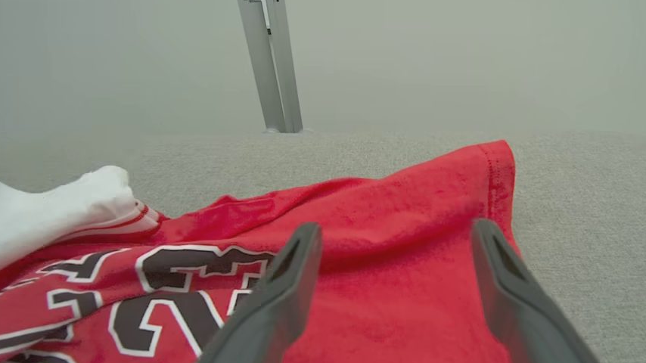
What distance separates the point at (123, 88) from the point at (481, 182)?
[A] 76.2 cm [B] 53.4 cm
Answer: [A] 76.2 cm
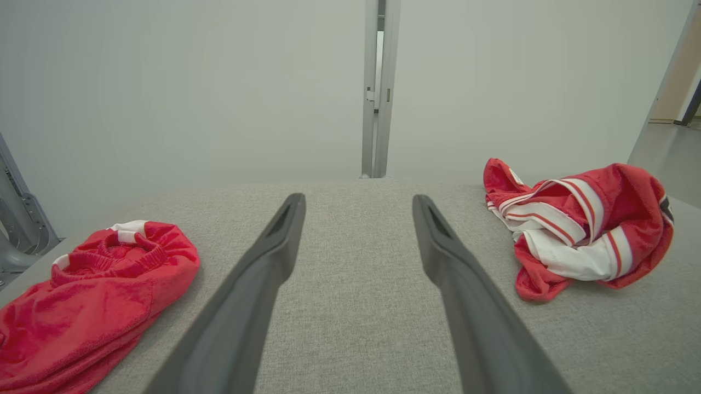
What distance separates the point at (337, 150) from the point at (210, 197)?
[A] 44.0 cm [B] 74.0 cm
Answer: [A] 44.0 cm
